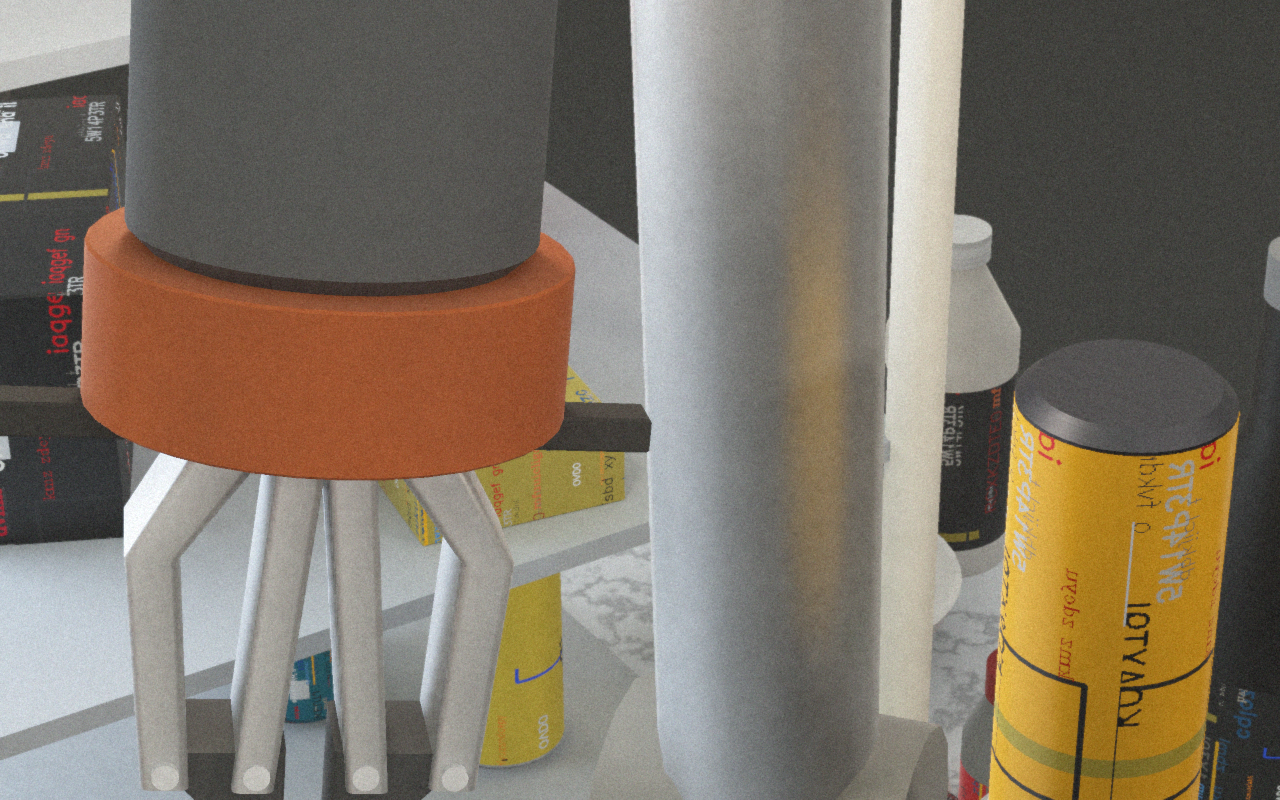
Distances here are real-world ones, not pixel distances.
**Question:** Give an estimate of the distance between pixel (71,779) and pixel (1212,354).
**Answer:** approx. 2.15 m

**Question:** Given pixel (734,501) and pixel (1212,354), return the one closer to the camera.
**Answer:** pixel (734,501)

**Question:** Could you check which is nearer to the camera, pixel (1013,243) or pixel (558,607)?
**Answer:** pixel (558,607)

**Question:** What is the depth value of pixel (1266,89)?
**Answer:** approx. 3.79 m

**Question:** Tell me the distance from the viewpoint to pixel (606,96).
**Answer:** approx. 3.79 m

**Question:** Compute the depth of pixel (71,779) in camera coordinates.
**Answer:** approx. 1.18 m

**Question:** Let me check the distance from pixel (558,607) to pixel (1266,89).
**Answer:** approx. 2.81 m

